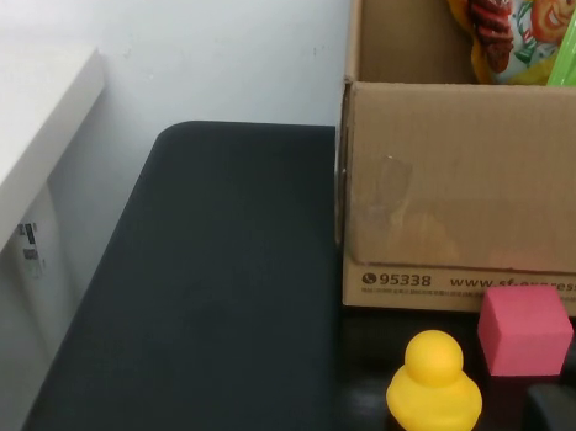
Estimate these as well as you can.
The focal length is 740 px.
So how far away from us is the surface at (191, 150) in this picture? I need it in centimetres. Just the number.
59.3

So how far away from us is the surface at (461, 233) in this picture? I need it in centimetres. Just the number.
39.5

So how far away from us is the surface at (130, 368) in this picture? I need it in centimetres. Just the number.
40.6

